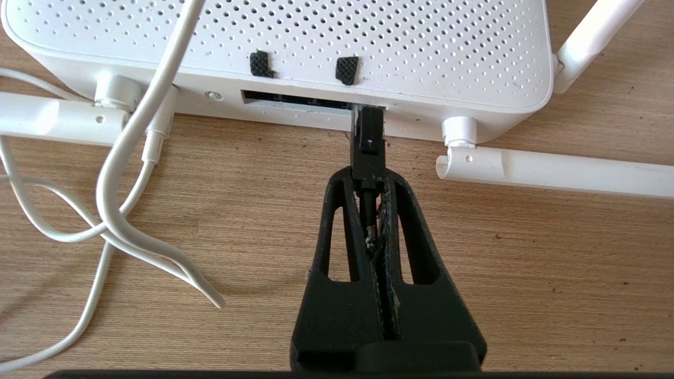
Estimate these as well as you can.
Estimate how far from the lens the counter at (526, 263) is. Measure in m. 0.155 meters
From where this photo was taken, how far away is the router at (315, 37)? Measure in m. 0.126 meters
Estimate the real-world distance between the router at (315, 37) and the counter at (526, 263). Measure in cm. 13.3 centimeters
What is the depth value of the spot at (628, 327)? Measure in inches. 6.0 inches
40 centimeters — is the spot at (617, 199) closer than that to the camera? Yes
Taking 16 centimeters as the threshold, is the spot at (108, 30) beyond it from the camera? No
